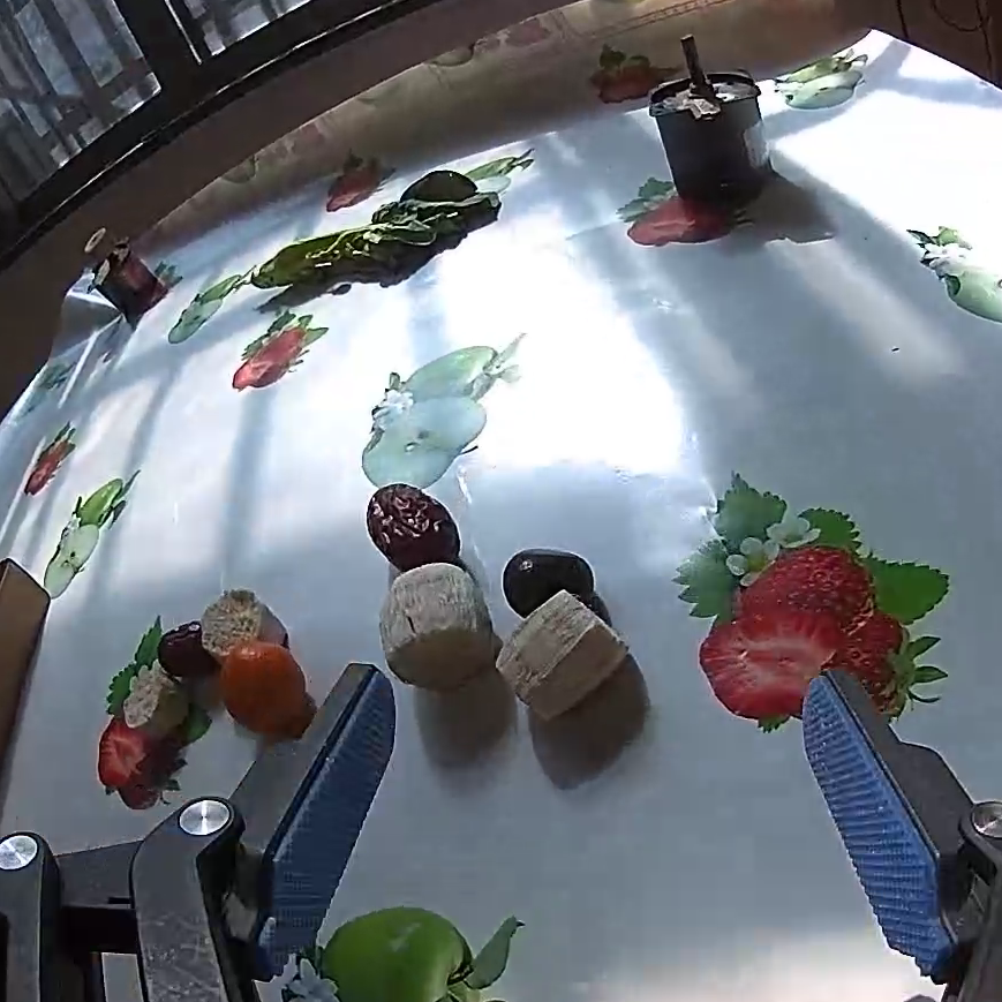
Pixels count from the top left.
I'm curious how wide the tan chunk at x=564, y=650 is.
(1) 46 millimeters
(2) 13 millimeters
(3) 30 millimeters
(4) 20 millimeters
3
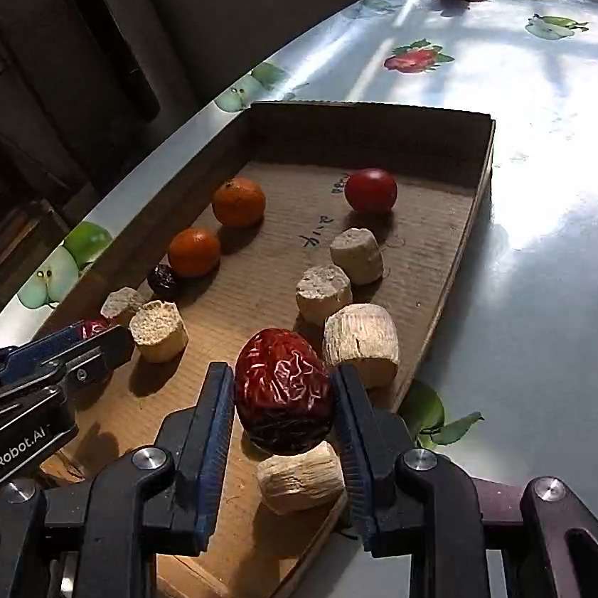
I'm curious how wide the red tomato at x=373, y=189 is.
(1) 51 millimeters
(2) 31 millimeters
2
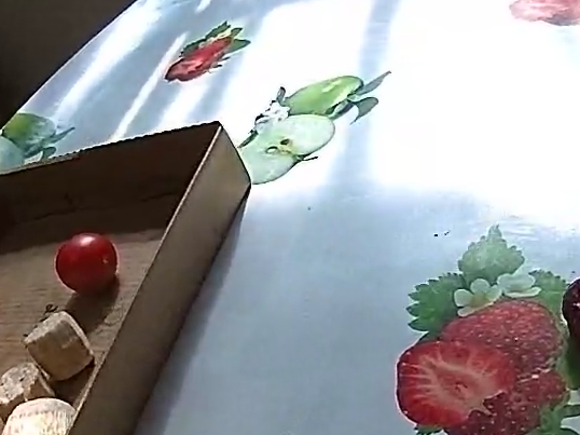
I'm curious how wide the printed strawberry at x=443, y=380 is.
(1) 39 millimeters
(2) 12 millimeters
(3) 22 millimeters
1
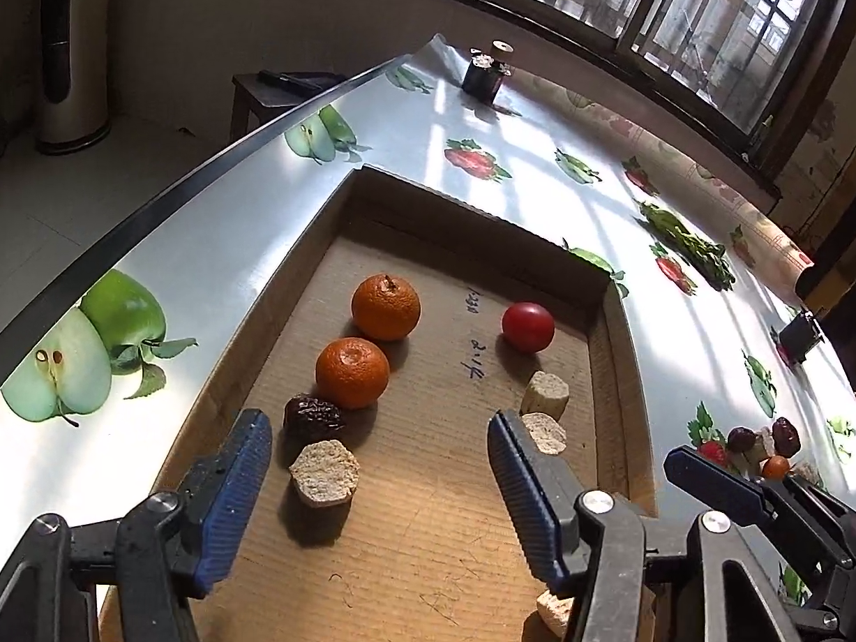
I'm curious how wide the orange at x=353, y=370 is.
(1) 13 millimeters
(2) 32 millimeters
(3) 21 millimeters
(4) 50 millimeters
2
